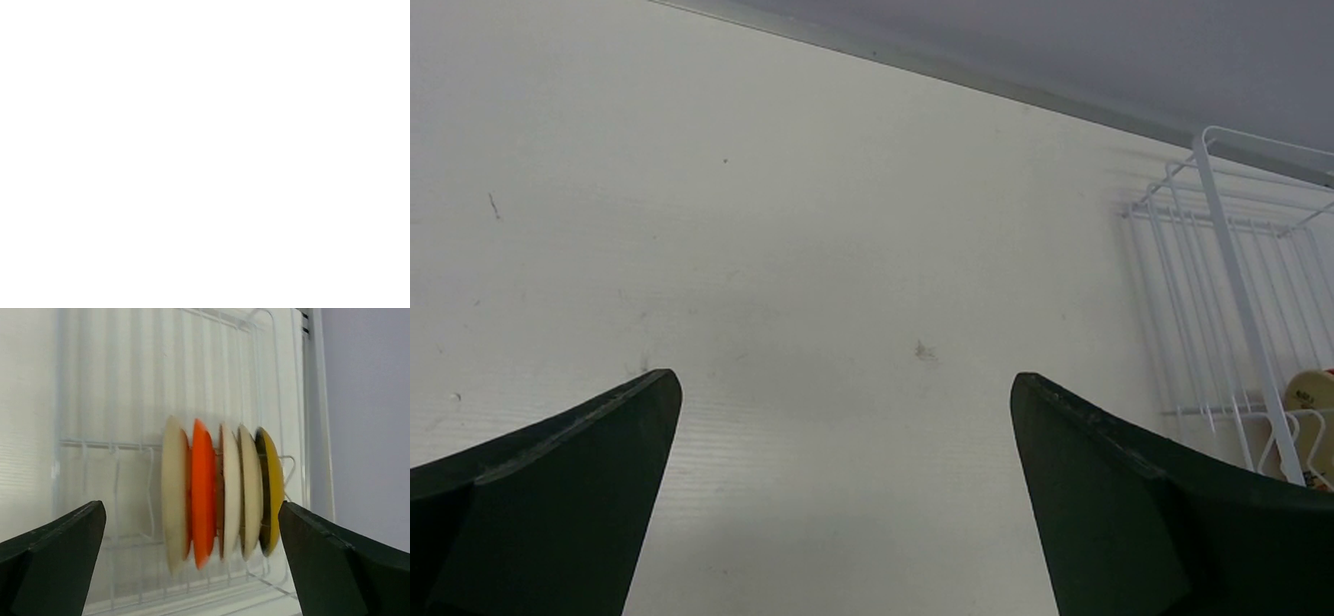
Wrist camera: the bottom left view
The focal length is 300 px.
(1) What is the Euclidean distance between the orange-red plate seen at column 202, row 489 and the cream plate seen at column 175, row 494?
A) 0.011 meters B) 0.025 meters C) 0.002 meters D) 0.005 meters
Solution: B
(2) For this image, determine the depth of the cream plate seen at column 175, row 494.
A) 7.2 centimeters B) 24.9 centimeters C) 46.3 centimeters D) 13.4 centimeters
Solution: B
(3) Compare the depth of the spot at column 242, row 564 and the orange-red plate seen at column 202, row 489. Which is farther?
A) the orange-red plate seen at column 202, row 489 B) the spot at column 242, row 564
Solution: B
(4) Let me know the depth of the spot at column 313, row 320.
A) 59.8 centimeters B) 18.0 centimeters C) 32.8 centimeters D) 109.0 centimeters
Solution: A
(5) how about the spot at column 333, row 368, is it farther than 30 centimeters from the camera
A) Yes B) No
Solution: A
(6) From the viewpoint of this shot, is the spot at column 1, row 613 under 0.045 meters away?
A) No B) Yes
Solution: A
